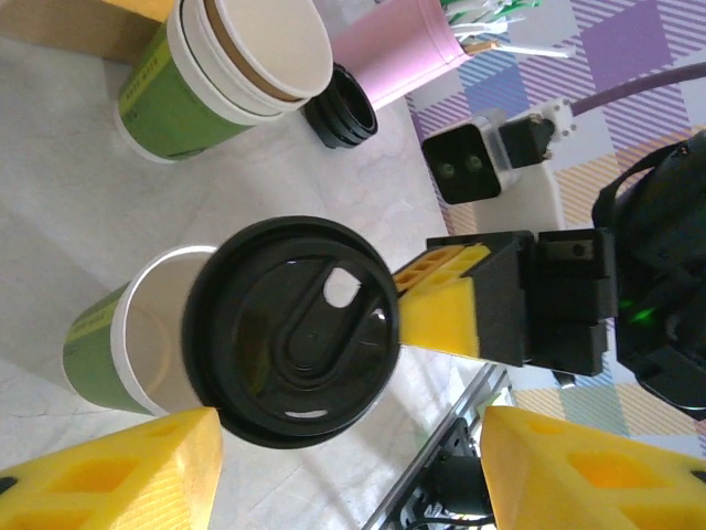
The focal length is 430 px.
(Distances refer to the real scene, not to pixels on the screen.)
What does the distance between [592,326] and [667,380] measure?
11.4 cm

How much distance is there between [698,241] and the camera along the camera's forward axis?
8.75 inches

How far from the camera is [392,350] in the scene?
6.73 inches

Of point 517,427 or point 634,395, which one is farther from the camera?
point 634,395

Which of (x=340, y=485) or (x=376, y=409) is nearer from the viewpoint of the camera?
(x=340, y=485)

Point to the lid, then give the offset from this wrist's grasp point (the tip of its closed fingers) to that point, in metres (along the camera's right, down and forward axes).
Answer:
(292, 331), offset (-0.020, -0.012, 0.060)

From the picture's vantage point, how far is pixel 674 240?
22.7 centimetres

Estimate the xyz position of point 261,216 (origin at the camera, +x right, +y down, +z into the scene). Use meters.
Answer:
(-0.077, -0.045, 0.396)

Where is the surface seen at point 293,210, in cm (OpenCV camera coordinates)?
(-5.2, -5.6, 43.2)

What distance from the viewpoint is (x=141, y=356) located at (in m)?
0.277

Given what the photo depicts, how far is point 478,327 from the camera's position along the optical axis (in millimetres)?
181

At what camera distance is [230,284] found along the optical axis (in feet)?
0.477

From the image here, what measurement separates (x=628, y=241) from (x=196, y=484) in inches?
9.93

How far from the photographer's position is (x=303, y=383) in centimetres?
15.3

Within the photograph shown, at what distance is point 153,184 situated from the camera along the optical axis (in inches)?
12.51

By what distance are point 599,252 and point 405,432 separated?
0.360 metres

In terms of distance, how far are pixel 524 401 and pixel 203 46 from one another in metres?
0.769

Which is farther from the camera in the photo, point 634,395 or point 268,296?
point 634,395
